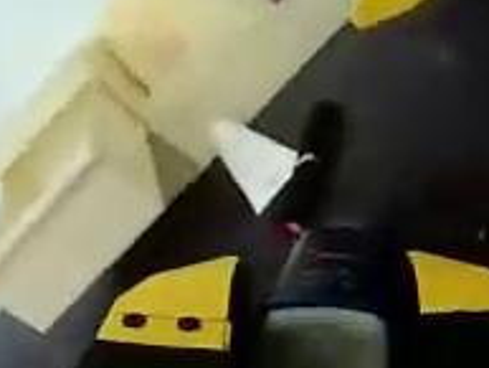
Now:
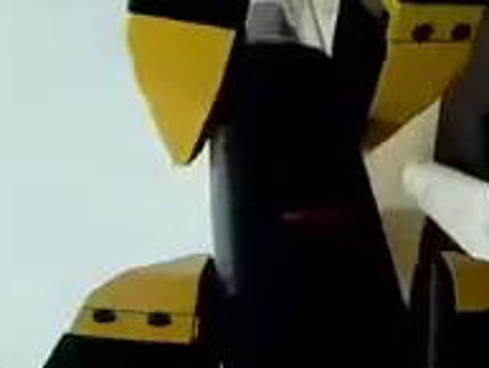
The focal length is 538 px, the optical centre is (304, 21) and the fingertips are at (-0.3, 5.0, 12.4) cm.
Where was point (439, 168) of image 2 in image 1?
[247, 131]
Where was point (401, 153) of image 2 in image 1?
[214, 110]
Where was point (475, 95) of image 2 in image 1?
[316, 87]
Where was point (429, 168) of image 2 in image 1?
[238, 128]
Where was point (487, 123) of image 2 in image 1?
[318, 107]
